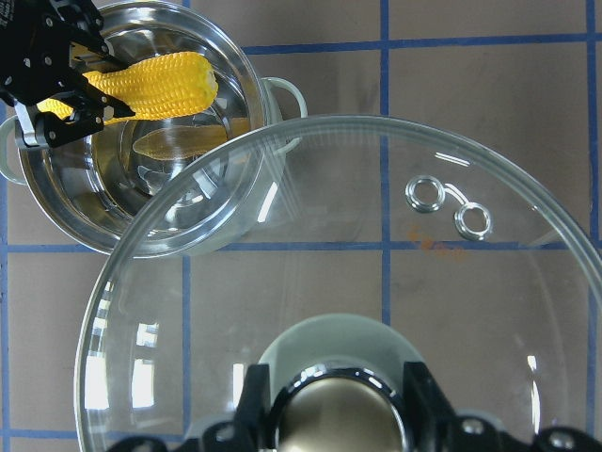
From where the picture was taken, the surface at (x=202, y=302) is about 49.2 centimetres away.
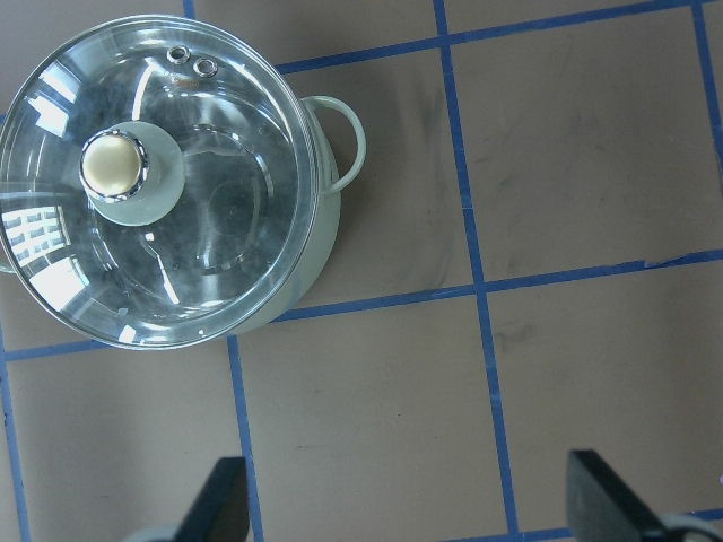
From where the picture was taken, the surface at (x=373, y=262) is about 49.9 centimetres away.
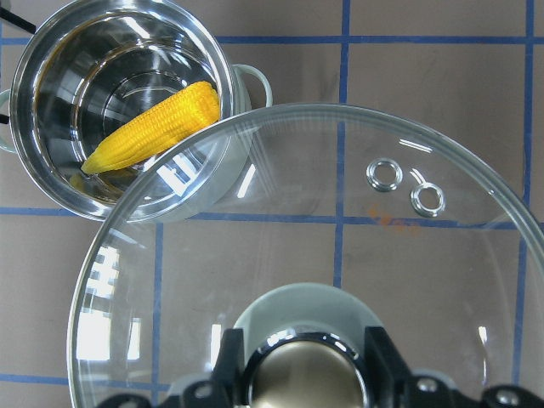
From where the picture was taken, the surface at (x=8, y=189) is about 54.9 centimetres away.
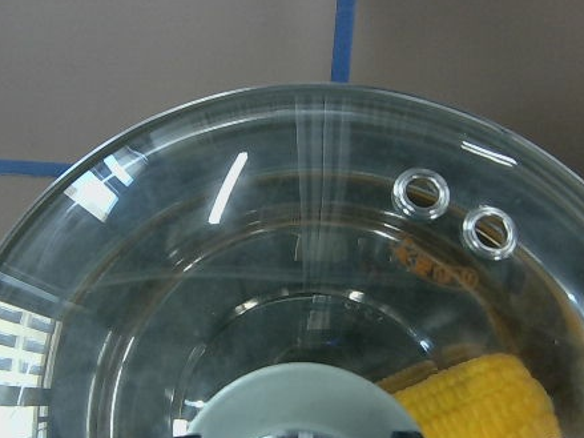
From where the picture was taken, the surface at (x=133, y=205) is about 23.5 centimetres away.
